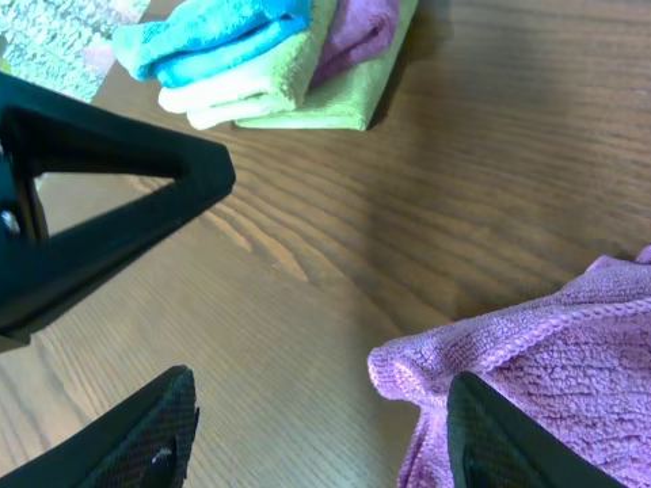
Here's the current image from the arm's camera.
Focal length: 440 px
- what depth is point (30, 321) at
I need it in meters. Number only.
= 0.115
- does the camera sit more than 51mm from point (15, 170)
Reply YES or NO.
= YES
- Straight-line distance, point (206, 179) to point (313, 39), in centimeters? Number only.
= 16.5
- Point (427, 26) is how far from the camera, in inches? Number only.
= 11.8
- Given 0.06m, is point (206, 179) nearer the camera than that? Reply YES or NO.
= NO
